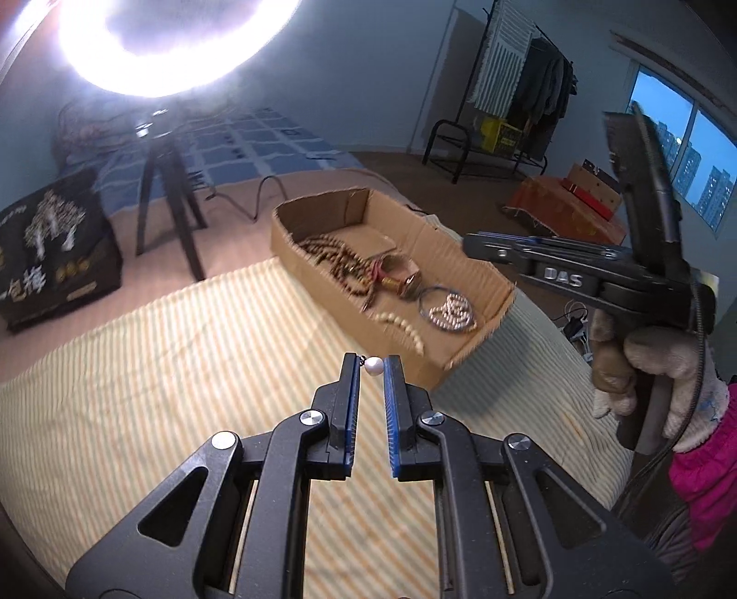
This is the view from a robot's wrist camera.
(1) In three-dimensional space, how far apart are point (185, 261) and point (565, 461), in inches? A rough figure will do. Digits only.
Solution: 20
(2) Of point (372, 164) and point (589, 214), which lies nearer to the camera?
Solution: point (589, 214)
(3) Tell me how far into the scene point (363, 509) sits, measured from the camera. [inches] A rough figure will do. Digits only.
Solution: 7
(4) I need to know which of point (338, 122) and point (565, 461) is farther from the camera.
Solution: point (338, 122)
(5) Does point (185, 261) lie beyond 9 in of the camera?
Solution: Yep.
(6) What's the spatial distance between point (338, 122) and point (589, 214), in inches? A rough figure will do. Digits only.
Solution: 64
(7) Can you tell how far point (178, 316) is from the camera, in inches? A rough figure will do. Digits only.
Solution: 10
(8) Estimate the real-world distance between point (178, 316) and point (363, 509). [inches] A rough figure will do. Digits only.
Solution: 10
